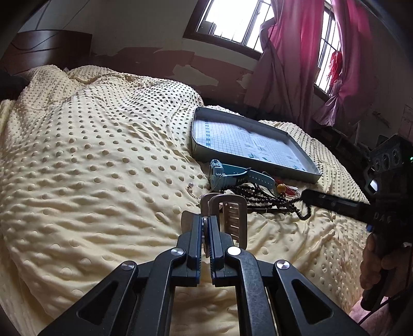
(1) What's the camera's distance to the beads @ (x=268, y=197) in inches?
Solution: 9.7
(2) What's the camera's distance to the point at (x=303, y=237) in inches?
Solution: 6.9
(3) What's the camera's distance to the silver metal hair clip @ (x=228, y=210) in inches?
Solution: 5.4
(4) What's the camera's distance to the point at (x=172, y=197) in inches?
Solution: 7.0
(5) What's the camera's distance to the point at (x=140, y=195) in inches?
Solution: 6.1
(6) What's the camera's distance to the point at (x=149, y=174) in inches?
Solution: 7.3
(7) What depth does the camera see the point at (x=109, y=244) at in inches?
Solution: 4.2
(8) What depth would a depth sensor at the camera report for the point at (x=165, y=182) in inches?
Solution: 7.7
